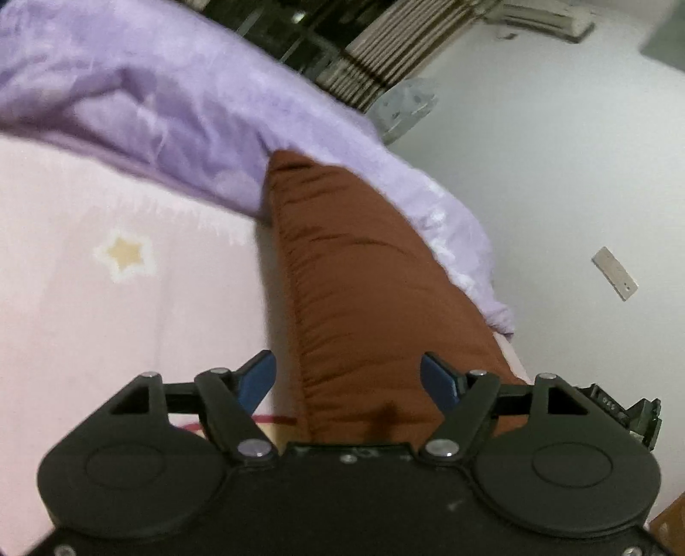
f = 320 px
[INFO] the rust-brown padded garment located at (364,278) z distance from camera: 24 cm
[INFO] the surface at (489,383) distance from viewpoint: 9 cm
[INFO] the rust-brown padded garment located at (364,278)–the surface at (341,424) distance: 11 cm
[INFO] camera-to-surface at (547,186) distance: 133 cm
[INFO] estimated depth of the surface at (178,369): 18 cm
